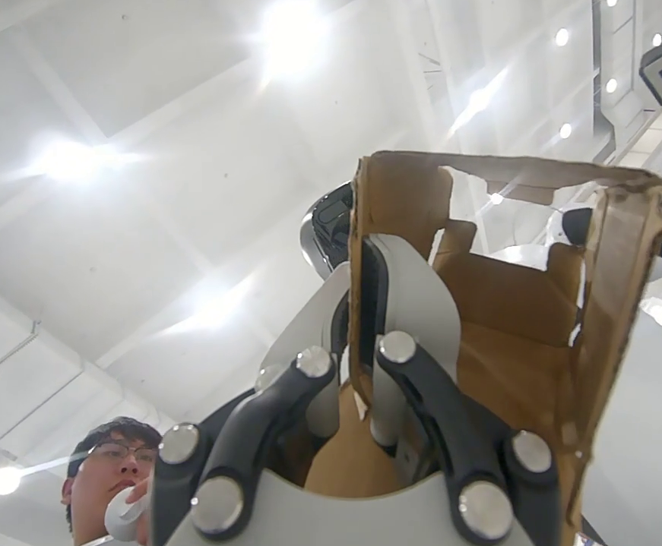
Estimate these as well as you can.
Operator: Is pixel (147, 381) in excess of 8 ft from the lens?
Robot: yes
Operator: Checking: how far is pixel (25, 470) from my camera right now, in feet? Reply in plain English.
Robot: The estimated depth of pixel (25, 470) from the camera is 17.0 ft.
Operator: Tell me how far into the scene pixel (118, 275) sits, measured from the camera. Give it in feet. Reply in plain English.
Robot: From the viewpoint of this photo, pixel (118, 275) is 15.6 ft away.
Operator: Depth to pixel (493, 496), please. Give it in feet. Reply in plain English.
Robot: From the lens, pixel (493, 496) is about 0.2 ft away.
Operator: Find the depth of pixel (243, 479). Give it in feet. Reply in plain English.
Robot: The distance from the camera to pixel (243, 479) comes out to 0.2 ft.
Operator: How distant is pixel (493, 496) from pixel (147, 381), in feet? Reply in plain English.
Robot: The 3D distance between pixel (147, 381) and pixel (493, 496) comes to 20.7 ft.
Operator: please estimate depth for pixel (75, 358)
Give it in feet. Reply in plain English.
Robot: The range from the camera to pixel (75, 358) is 16.6 ft.
